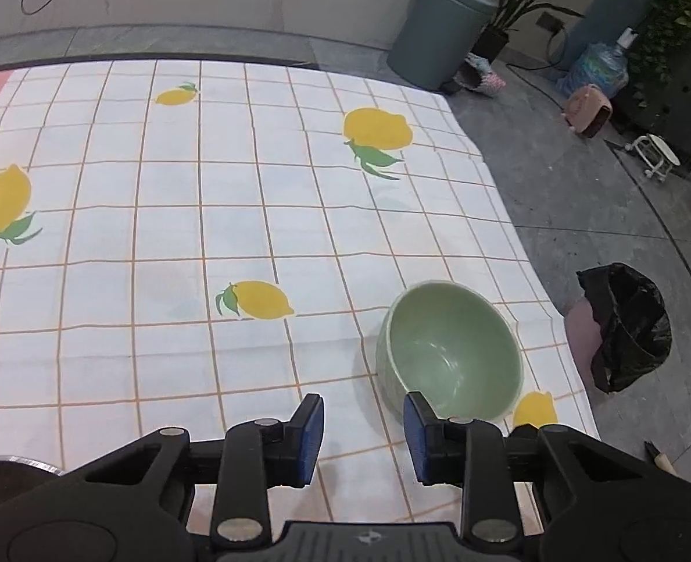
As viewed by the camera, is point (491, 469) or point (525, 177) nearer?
point (491, 469)

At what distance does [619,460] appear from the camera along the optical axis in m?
0.072

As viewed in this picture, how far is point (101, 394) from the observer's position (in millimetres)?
207

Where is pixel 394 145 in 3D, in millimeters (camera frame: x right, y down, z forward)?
(48, -134, 412)

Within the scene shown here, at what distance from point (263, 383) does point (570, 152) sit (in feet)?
5.617

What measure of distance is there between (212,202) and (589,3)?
85.46 inches

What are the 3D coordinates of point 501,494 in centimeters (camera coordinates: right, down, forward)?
(2.7, 3.8, 6.7)

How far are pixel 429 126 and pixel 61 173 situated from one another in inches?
14.95

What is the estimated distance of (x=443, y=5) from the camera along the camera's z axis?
1.108m

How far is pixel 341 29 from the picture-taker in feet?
4.252

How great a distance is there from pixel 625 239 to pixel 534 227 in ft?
1.735

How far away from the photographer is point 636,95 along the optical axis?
5.963 feet

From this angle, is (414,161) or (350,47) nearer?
(414,161)

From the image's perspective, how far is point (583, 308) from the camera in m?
0.781

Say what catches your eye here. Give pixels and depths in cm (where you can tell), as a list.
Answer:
- lemon-print tablecloth [133, 213]: 27.5 cm
- pale green bowl [451, 354]: 28.3 cm
- grey-green dustbin [439, 29]: 117.4 cm
- bin [629, 330]

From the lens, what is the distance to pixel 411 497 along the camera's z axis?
234mm

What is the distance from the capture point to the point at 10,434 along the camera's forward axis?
6.84 inches

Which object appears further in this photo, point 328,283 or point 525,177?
point 525,177
